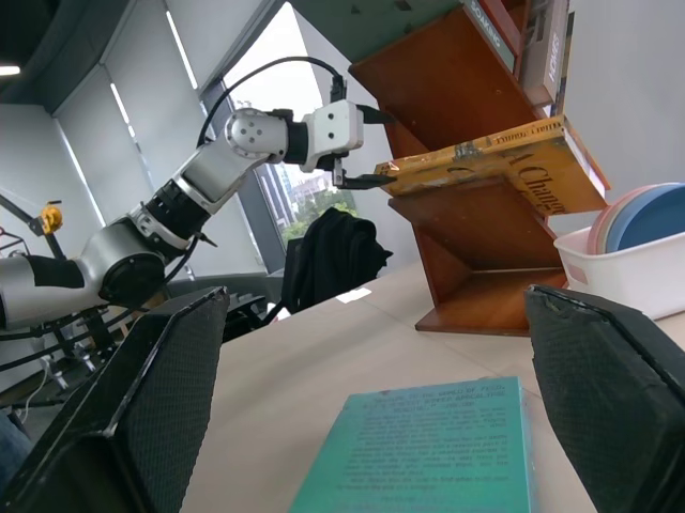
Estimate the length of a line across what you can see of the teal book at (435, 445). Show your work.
True size ≈ 15.1 cm
Edge pixels: (323, 445), (528, 445)
Size in the image = 528 − 323 = 205 px
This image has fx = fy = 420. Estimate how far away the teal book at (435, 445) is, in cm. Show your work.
Depth = focal length × true size / size in the image = 420 × 15.1 / 205 = 30.9 cm
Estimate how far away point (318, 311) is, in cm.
76.3
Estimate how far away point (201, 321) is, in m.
0.086
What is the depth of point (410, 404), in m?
0.352
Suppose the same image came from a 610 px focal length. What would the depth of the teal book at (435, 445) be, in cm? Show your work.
Depth = focal length × true size / size in the image = 610 × 15.1 / 205 = 44.9 cm
